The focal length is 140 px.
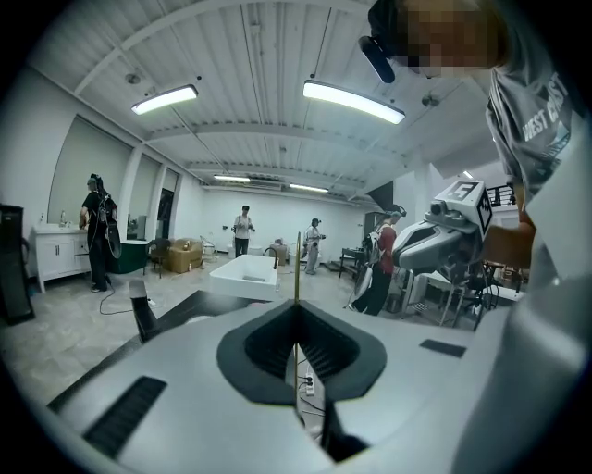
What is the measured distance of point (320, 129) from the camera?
198.7 cm

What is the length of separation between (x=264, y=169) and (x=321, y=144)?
5.936 feet

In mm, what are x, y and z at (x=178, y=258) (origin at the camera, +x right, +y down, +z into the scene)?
(-2425, 477, 2337)

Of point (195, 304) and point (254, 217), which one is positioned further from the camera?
point (254, 217)

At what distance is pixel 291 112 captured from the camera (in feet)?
5.50

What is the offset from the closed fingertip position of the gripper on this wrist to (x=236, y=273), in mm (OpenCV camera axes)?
(-944, 536, 1914)

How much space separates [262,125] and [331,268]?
175.22 inches

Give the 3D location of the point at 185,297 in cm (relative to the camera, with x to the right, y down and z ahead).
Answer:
(-163.1, 91.2, 163.3)

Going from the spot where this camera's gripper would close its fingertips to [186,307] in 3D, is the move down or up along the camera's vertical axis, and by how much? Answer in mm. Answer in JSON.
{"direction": "down", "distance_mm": 243}

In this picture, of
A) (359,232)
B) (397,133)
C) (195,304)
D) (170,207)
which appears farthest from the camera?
(359,232)

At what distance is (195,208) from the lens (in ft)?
14.21

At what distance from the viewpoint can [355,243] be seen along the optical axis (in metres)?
5.00

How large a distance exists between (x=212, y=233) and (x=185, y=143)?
10.228ft

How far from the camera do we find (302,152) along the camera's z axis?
279.0 centimetres

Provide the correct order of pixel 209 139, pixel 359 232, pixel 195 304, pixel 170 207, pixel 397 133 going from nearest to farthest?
pixel 195 304, pixel 397 133, pixel 209 139, pixel 170 207, pixel 359 232

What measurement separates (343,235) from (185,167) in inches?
222.05

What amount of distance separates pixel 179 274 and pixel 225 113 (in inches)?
120.65

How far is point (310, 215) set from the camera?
4.80 meters

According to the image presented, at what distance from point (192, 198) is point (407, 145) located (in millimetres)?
6011

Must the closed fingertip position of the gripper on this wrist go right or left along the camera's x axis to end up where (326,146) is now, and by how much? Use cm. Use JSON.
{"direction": "right", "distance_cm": 58.4}

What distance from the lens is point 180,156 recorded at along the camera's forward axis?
113.82 inches

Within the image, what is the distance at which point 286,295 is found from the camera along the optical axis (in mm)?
2492

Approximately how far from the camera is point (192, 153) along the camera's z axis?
9.160 ft

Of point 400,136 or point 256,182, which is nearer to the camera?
point 400,136

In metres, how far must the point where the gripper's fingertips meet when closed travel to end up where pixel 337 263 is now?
5.11

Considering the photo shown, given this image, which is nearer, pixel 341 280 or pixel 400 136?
pixel 400 136

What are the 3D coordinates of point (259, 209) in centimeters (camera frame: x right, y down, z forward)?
(-128.9, -88.6, 467.9)
